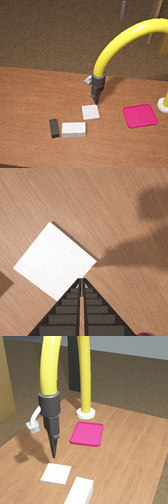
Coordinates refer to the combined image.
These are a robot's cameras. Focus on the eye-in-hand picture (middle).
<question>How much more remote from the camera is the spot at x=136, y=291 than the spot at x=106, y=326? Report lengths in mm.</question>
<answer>122</answer>
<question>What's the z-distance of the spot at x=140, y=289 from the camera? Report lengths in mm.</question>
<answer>186</answer>
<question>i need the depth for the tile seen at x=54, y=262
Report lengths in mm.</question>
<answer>168</answer>
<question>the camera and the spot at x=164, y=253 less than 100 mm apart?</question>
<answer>nope</answer>
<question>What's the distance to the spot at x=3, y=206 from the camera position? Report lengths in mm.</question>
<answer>162</answer>
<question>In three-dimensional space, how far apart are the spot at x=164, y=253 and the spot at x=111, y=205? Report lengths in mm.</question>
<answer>104</answer>
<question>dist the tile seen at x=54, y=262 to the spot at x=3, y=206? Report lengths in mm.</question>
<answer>100</answer>
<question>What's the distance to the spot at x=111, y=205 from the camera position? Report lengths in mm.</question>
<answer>165</answer>
